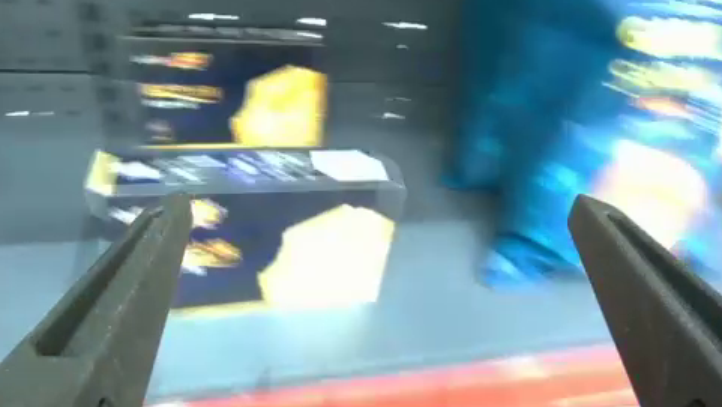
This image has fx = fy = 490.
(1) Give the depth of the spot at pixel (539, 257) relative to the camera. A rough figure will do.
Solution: Approx. 380 mm
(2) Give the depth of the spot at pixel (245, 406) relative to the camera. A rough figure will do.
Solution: Approx. 287 mm
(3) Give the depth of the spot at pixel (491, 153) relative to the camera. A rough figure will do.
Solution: Approx. 457 mm
